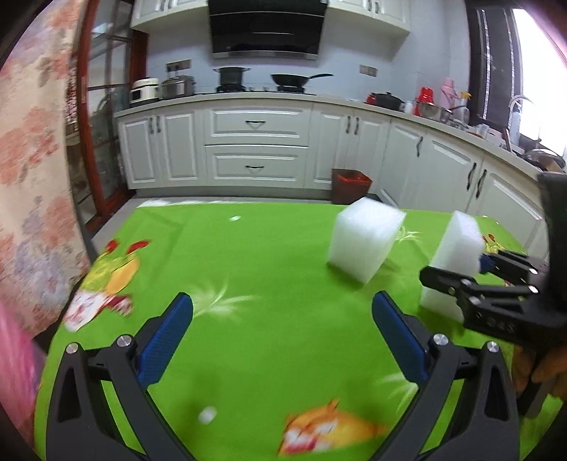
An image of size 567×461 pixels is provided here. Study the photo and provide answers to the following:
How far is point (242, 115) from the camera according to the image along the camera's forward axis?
4.234ft

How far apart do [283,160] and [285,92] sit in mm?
487

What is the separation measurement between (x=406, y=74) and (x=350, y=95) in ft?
1.919

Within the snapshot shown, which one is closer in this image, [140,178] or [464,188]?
[464,188]

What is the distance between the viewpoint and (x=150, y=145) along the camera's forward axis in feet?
4.423

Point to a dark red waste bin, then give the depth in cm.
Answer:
[348, 185], 134.9 cm

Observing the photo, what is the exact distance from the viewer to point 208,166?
4.880 feet

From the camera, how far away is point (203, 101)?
1.213m

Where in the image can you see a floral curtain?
[31,159]

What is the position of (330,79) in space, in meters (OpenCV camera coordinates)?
(0.426, -1.375, 1.564)

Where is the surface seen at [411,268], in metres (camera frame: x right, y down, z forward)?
(0.151, 0.041, 0.223)

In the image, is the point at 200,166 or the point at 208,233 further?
the point at 200,166

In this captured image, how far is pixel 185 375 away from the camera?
12.1 cm

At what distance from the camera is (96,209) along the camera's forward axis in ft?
4.335

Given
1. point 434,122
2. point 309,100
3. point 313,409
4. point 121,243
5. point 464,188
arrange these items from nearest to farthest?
point 313,409 → point 121,243 → point 464,188 → point 434,122 → point 309,100

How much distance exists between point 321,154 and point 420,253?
1.353m

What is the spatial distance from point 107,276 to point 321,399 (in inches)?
9.51

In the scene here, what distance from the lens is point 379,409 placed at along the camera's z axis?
0.341 feet

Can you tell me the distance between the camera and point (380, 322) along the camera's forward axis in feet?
0.322
